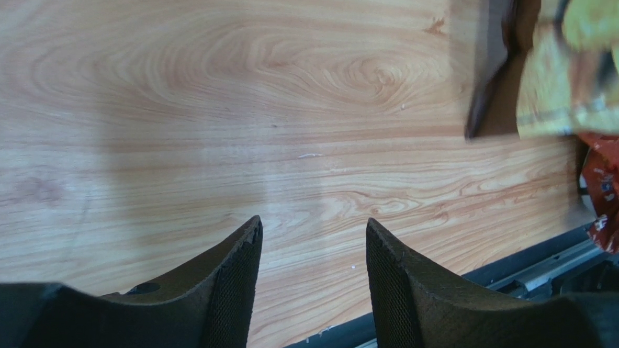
Which one's nearer, the surface at [165, 256] or the surface at [328, 303]?
The surface at [165, 256]
please estimate depth for the surface at [153, 223]
In meters, please. Round it.
Approx. 0.17 meters
what is distance of the surface at [176, 122] to the camera
In meters, please. Round it.
Approx. 0.17 meters
Between the surface at [583, 242] and the surface at [263, 197], which is nearer the lens?
The surface at [263, 197]
is the surface at [204, 244] closer than 0.3 meters to the camera
Yes
dist the surface at [204, 244] to the surface at [165, 256], in meters? Round it.
Approx. 0.02 meters
